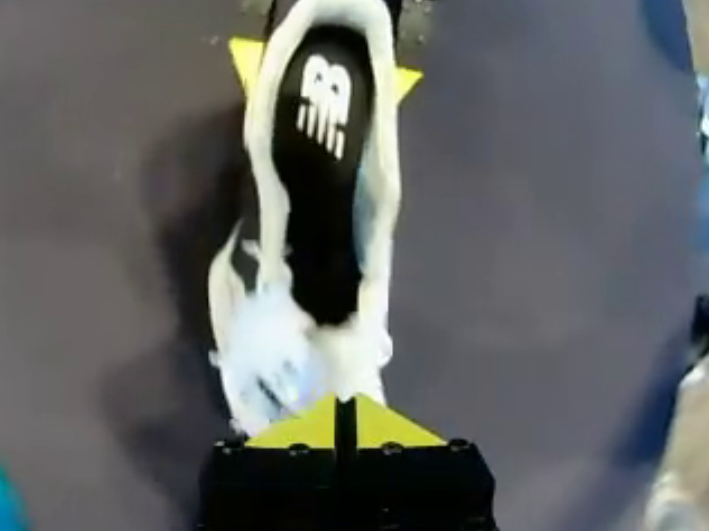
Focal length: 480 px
Q1. How much more distant from the viewpoint is the spot at (611, 451) than the spot at (173, 482)? Answer in centimetres.
A1. 7.3 centimeters

Q2. How much more distant from the viewpoint is the spot at (642, 341) than the spot at (180, 86)? Answer in centimetres.
A2. 9.4 centimeters

Q3. What's the range from the camera to the spot at (167, 184)? Answer in centimetres.
A3. 30.1 centimeters

Q4. What distance is the spot at (523, 137) from the camera at? Answer in centimetres.
A4. 34.2 centimeters

